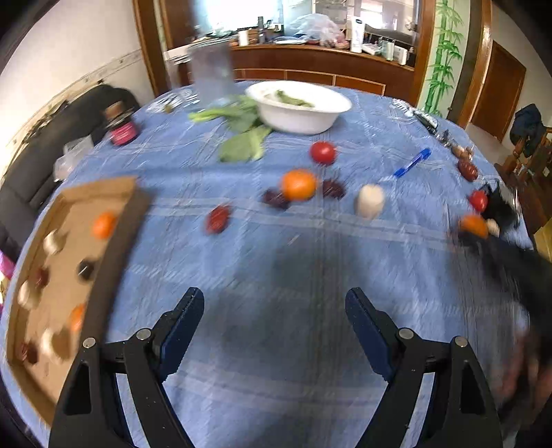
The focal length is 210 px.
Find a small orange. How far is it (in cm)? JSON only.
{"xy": [297, 185], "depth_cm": 19.6}
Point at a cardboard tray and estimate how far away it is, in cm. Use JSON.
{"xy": [117, 200], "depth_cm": 21.7}
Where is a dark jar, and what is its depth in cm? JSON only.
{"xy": [121, 128], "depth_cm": 29.6}
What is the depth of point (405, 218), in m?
0.20
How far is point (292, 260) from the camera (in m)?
0.17
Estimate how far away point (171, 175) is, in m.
0.24
